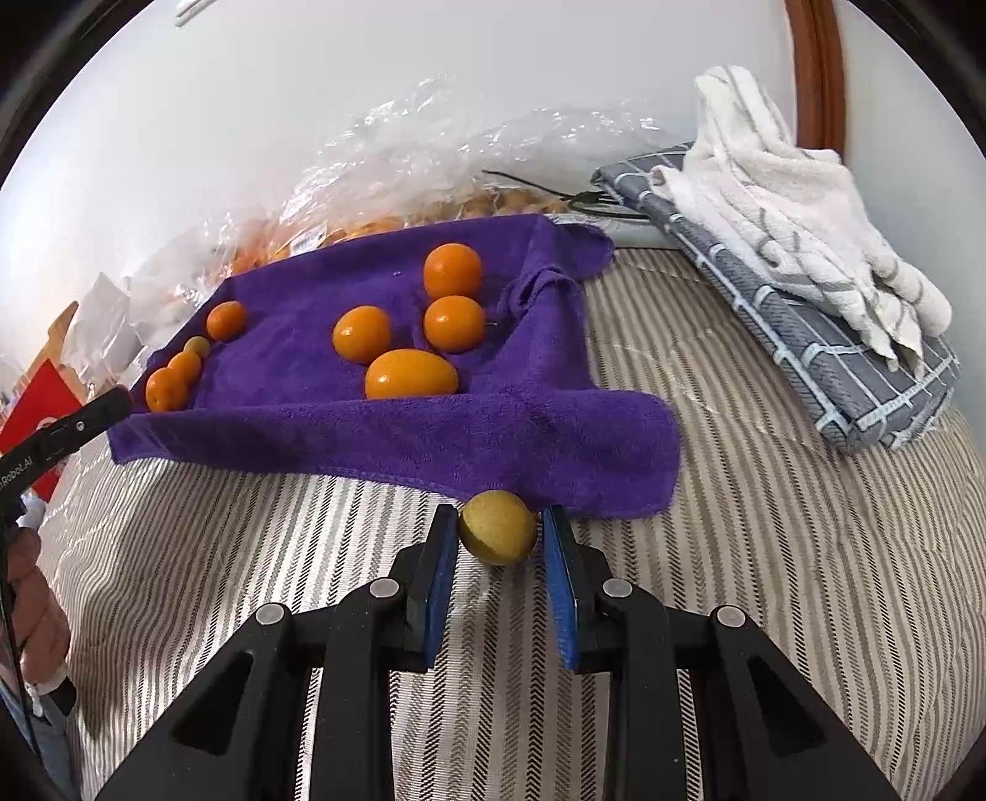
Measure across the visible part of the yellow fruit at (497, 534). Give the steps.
Real size ≈ 2.4 cm
Edge pixels: (497, 490), (497, 565)
Size in pixels = 565 - 490 = 75 px
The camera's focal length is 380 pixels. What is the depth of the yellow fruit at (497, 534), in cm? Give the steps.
Distance = focal length × real size / size in pixels = 380 × 2.4 / 75 = 12.2 cm
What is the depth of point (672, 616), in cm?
6.9
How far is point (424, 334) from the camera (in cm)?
20.0
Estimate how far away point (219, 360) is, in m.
0.256
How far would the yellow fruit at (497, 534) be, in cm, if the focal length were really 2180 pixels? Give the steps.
Distance = focal length × real size / size in pixels = 2180 × 2.4 / 75 = 69.8 cm
